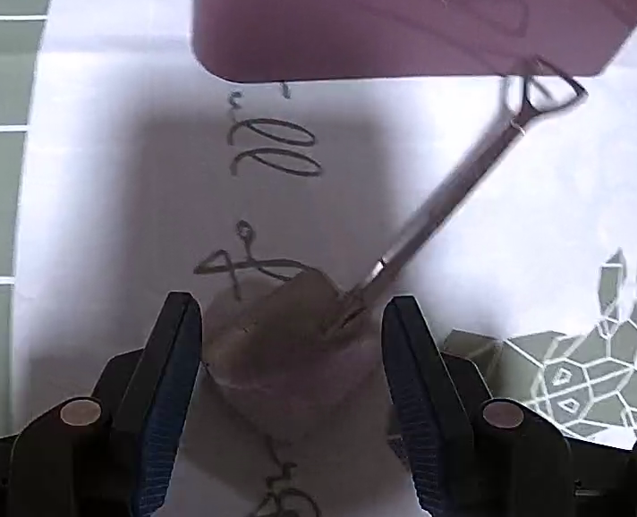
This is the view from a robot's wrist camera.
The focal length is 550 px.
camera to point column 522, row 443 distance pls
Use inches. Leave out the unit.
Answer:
3.0
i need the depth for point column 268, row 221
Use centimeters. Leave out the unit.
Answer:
15.1
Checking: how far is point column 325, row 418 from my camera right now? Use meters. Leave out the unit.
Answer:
0.133
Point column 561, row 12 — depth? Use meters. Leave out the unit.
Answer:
0.167
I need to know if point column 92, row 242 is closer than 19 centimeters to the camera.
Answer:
Yep
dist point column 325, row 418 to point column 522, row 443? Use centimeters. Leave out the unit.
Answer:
6.5
